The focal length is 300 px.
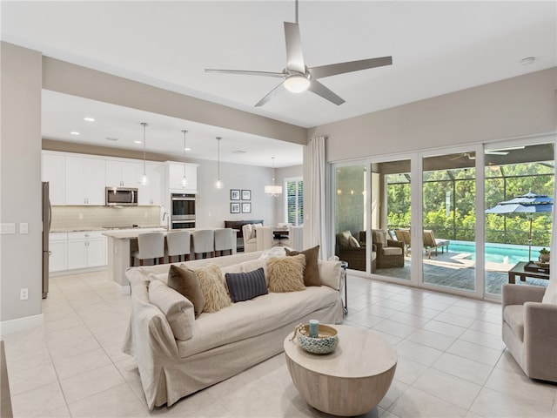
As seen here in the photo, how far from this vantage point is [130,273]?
2.81m

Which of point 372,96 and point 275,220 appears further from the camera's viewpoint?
point 275,220

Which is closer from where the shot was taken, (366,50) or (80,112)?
(366,50)

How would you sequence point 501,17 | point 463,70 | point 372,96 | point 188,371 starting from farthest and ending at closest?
point 372,96
point 463,70
point 501,17
point 188,371

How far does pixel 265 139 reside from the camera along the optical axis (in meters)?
6.08

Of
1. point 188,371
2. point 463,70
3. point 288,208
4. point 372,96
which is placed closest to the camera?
point 188,371

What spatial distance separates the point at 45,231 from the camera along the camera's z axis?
4359 millimetres

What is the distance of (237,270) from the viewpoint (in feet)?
10.7

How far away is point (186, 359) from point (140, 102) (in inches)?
136

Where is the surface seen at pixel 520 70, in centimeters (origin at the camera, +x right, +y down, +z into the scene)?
(309, -176, 379)

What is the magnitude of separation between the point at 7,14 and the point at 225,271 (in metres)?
3.10

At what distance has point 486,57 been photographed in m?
3.45

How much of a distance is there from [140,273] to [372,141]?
4.46 meters

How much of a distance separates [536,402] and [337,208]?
443 centimetres

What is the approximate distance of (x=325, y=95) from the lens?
2.89 m

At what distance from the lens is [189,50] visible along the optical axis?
3242mm

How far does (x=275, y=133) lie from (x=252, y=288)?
3686 mm

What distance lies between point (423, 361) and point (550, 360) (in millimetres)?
880

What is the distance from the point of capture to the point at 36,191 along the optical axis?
3307mm

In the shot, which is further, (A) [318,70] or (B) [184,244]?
(B) [184,244]

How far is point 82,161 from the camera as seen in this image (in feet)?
21.2

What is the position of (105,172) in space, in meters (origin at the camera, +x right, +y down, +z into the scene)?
(-3.96, -0.83, 6.77)

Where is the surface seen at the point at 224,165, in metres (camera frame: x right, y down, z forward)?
(-1.68, -1.35, 9.28)
